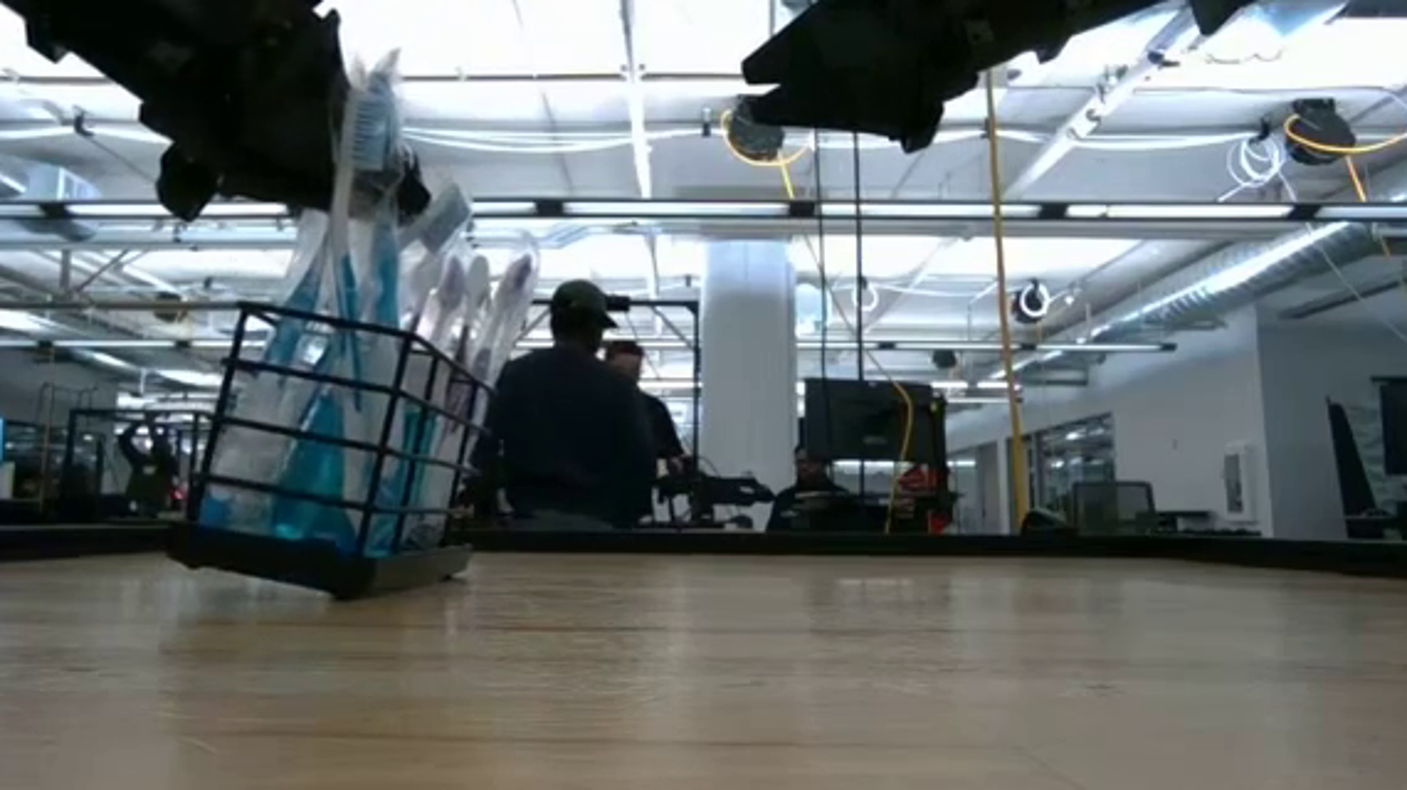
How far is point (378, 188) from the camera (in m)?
0.332
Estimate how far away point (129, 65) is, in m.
0.294
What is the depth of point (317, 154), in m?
0.312
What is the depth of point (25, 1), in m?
0.281
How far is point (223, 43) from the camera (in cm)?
25.6
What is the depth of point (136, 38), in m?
0.288
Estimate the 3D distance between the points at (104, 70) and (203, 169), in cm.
8.8
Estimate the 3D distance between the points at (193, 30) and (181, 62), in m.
0.043
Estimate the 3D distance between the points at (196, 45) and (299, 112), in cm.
5.3
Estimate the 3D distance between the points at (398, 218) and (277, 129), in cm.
6.8
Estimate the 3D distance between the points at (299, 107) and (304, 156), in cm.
2.0
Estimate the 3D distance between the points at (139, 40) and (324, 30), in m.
0.063
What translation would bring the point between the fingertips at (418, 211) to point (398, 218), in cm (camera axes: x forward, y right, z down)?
0.3, -1.0, 0.3
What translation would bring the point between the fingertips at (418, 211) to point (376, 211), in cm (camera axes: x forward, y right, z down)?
-0.2, -1.8, 0.1
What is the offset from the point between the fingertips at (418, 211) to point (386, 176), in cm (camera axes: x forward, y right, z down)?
-2.3, -0.6, -0.8
